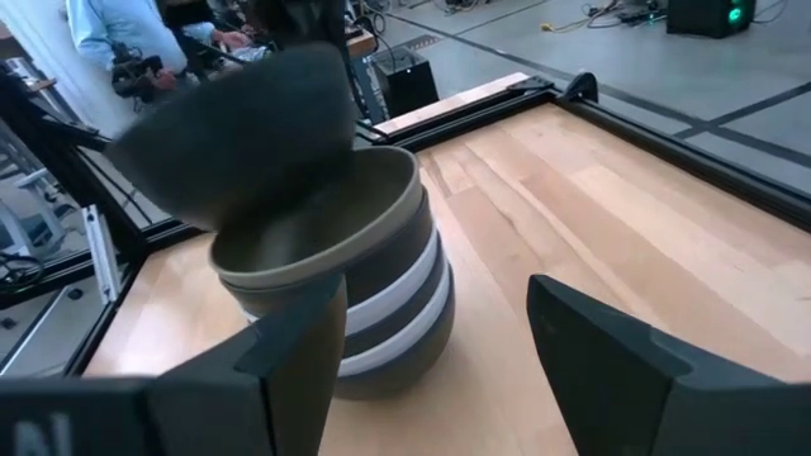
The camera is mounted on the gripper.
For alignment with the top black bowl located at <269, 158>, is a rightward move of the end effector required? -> no
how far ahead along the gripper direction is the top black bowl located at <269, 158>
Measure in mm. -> The top black bowl located at <269, 158> is 113 mm ahead.
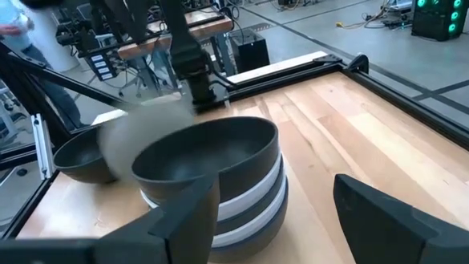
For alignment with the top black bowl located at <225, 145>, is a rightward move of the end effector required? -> no
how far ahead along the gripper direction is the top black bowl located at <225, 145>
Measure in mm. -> The top black bowl located at <225, 145> is 230 mm ahead.
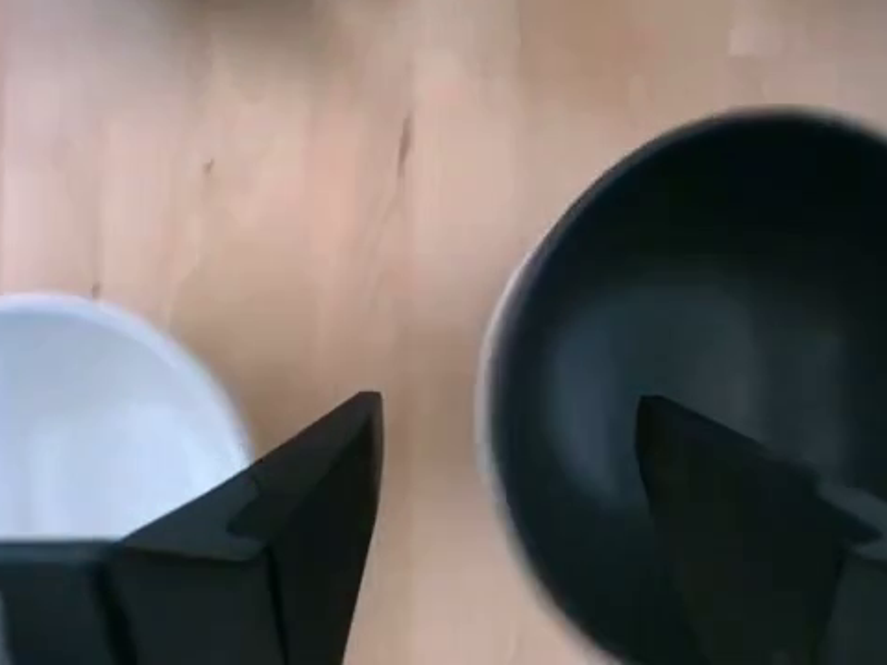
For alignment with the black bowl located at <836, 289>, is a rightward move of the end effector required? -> yes
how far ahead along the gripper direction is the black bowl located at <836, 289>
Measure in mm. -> The black bowl located at <836, 289> is 99 mm ahead.
